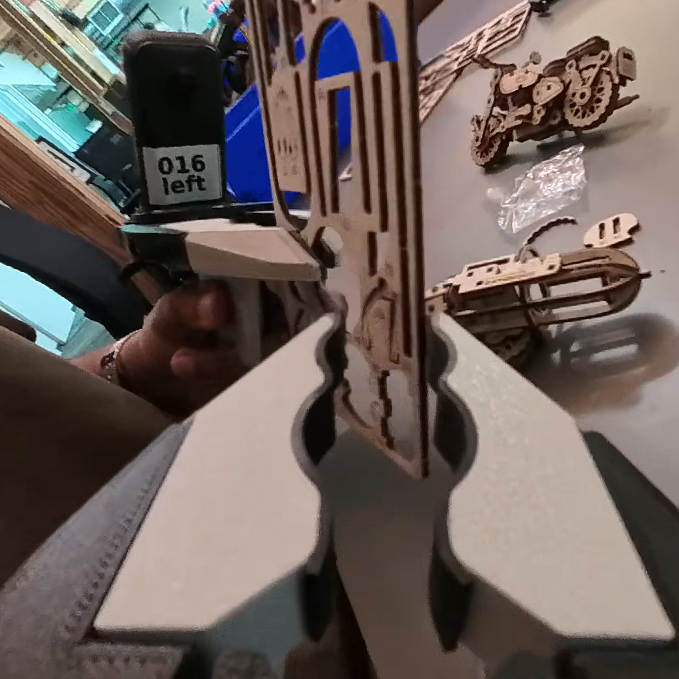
Out of point (355, 111) and the finished wooden motorcycle @ (549, 98), closest to the camera is point (355, 111).
The offset in depth of point (43, 262) relative to point (563, 289) is 39.5 in.
The image puts the plastic bag @ (542, 184) at a depth of 13.3 in.
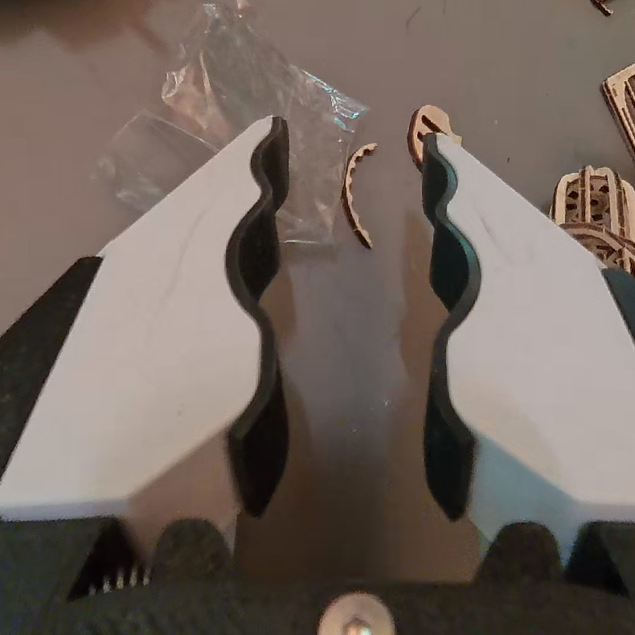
Out of point (628, 101) and point (485, 387), closest to the camera is point (485, 387).
The offset in depth of point (551, 175) relative to point (285, 366) is 3.8 in.
The image puts point (627, 227) at a depth of 8.0 in.
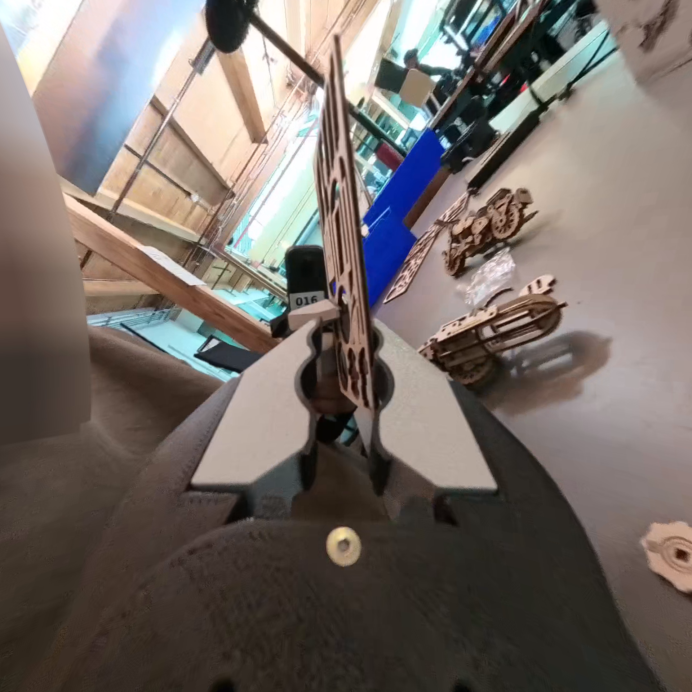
Out of the wooden gear @ (670, 561) and the wooden cage-like model @ (494, 344), closest to the camera is the wooden gear.
The offset in depth of the wooden motorcycle @ (487, 228) relative to point (561, 273) is 4.0 in.
The image puts point (211, 452) at a depth of 2.8 in.
